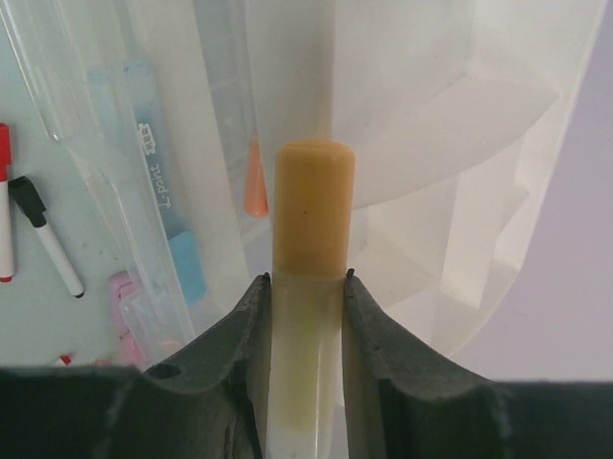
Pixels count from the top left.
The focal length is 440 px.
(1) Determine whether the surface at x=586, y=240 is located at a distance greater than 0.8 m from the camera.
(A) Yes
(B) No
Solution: B
